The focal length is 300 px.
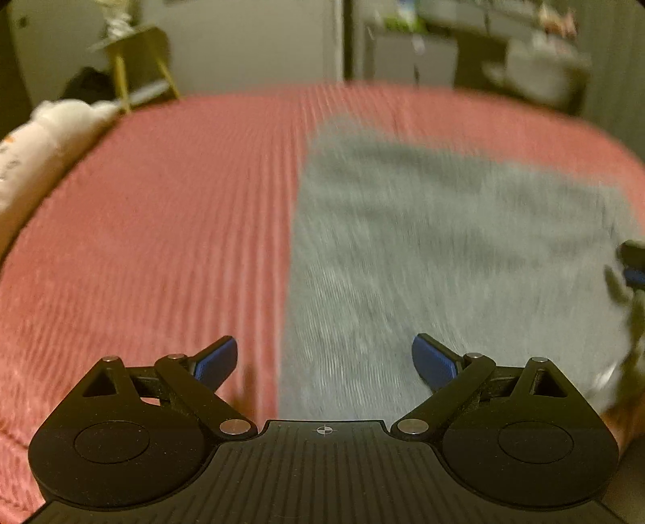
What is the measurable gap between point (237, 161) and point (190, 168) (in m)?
0.057

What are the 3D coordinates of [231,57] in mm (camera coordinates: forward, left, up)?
(1397, 553, 1240)

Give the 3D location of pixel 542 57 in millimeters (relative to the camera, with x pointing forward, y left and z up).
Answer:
(782, -922, 895)

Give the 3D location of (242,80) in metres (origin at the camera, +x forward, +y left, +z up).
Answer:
(1.524, 0.505, 1.133)

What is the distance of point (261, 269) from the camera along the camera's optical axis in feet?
0.715

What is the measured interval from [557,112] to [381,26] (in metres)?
0.963

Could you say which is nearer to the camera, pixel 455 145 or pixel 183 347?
pixel 183 347

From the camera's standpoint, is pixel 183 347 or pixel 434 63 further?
pixel 434 63

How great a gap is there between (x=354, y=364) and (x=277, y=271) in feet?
0.289

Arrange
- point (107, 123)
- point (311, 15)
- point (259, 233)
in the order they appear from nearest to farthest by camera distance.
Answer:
point (259, 233) → point (107, 123) → point (311, 15)

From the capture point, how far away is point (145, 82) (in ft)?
4.461

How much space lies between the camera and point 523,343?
0.170 meters

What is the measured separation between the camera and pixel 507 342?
0.172m

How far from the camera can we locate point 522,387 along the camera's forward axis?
6.8cm

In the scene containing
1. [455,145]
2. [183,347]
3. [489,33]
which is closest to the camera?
[183,347]

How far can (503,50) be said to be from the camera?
992 millimetres

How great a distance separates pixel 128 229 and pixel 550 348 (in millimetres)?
376

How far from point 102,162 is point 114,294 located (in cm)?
28.1

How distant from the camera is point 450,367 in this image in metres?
0.100

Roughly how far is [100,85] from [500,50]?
2.199 meters

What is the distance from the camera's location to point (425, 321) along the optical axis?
0.184 m

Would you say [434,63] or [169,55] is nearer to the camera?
[434,63]

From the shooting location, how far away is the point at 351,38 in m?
1.156
